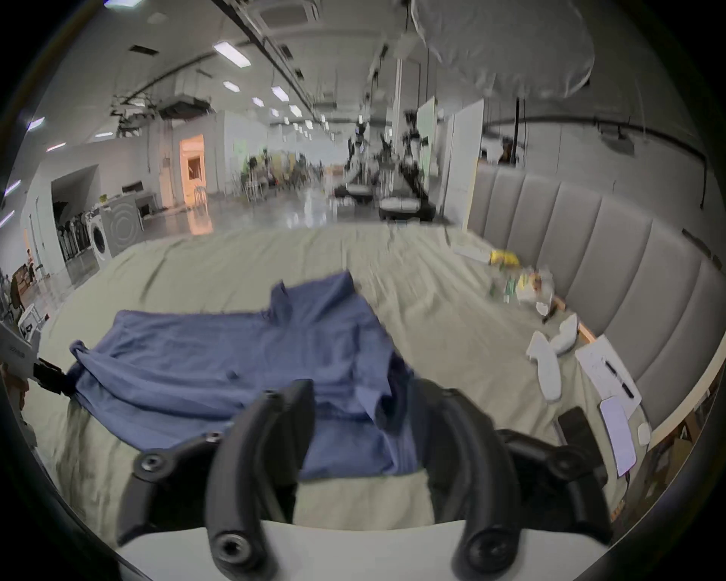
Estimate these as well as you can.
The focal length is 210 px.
### Measure the straight-line distance from pixel (282, 211) to pixel (217, 292).
a: 650.2 centimeters
b: 207.2 centimeters
c: 117.0 centimeters
d: 367.1 centimeters
d

### is the camera less than 160 centimeters away from pixel (282, 211)
a: No
b: Yes
a

### Which object lies further away from the lens, pixel (528, 226) or pixel (225, 159)?
a: pixel (528, 226)
b: pixel (225, 159)
b

### As seen in the photo, which lies farther from the camera: pixel (437, 373) or pixel (368, 333)?
a: pixel (437, 373)
b: pixel (368, 333)
b

### What's the depth to pixel (214, 368)?
a: 201.3 centimeters
b: 26.3 centimeters
c: 51.8 centimeters
d: 102.1 centimeters
b

### How far is pixel (214, 368) located from pixel (437, 373)?
a: 33.6 centimeters
b: 69.0 centimeters
a

